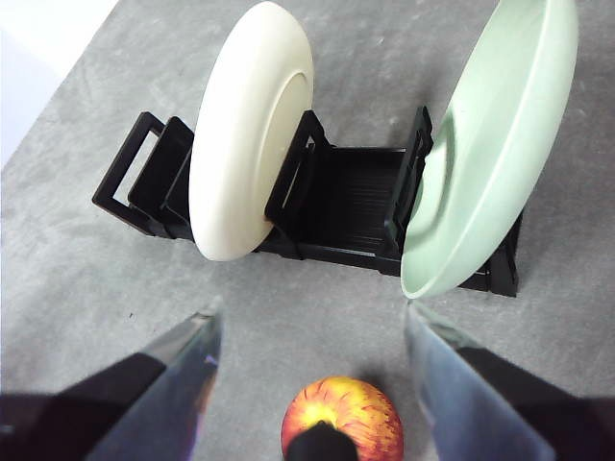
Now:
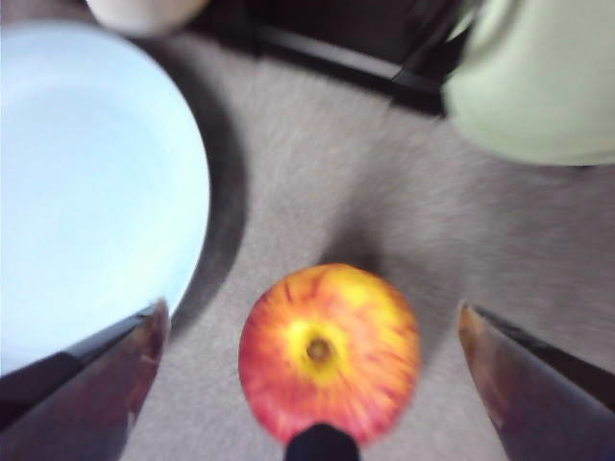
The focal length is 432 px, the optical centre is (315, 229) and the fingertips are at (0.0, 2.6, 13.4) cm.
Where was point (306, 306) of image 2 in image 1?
[314, 399]
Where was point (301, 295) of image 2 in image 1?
[312, 393]
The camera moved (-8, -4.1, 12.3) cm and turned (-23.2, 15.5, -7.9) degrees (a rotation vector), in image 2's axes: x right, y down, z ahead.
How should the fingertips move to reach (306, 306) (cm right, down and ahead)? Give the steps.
In image 1: (314, 399)
Lens distortion: small
With the camera's turn undone = (314, 399) rotated by (23.2, -15.5, 7.9) degrees = (186, 209)
Parallax in x = 186 - 306 = -120 px
Pixels from centre = 186 - 315 = -129 px
Depth = (focal length * move right - pixels from centre * move ahead) / parallax = (432 * (-8) - (-129) * 12.3) / (-120) = (-3456 - (-1586.7)) / (-120) = -1869.3 / (-120) = 15.6 cm
Right of the camera = (x - centre x) * depth / focal length = (306 - 315) * 15.6 / 432 = -0.3 cm
Down from the camera = (y - centre y) * depth / focal length = (306 - 229) * 15.6 / 432 = 2.8 cm
Offset = (right, down, depth) - fingertips = (-0.3, 2.8, 15.6) - (0.0, 2.6, 13.4) = (-0.3, 0.2, 2.2) cm
Between the fingers? no
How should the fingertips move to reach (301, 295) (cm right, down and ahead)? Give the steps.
In image 1: (312, 393)
Lens distortion: small
With the camera's turn undone = (312, 393) rotated by (23.2, -15.5, 7.9) degrees = (184, 203)
Parallax in x = 184 - 301 = -117 px
Pixels from centre = 184 - 315 = -131 px
Depth = (focal length * move right - pixels from centre * move ahead) / parallax = (432 * (-8) - (-131) * 12.3) / (-117) = (-3456 - (-1611.3)) / (-117) = -1844.7 / (-117) = 15.8 cm
Right of the camera = (x - centre x) * depth / focal length = (301 - 315) * 15.8 / 432 = -0.5 cm
Down from the camera = (y - centre y) * depth / focal length = (295 - 229) * 15.8 / 432 = 2.4 cm
Offset = (right, down, depth) - fingertips = (-0.5, 2.4, 15.8) - (0.0, 2.6, 13.4) = (-0.5, -0.2, 2.4) cm
Between the fingers? no
